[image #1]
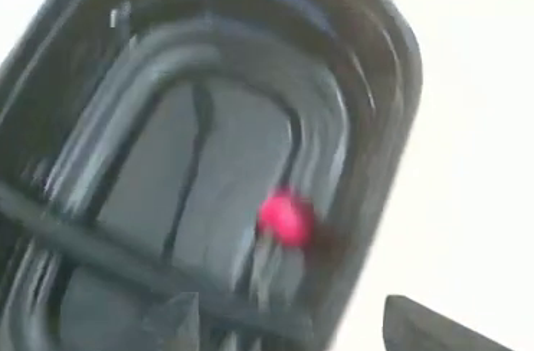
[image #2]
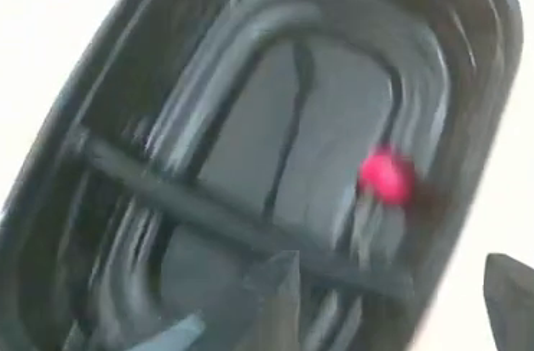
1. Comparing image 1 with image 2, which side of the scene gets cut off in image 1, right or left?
Left.
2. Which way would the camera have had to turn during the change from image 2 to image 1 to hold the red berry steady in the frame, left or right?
Left.
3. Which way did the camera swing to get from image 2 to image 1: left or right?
Right.
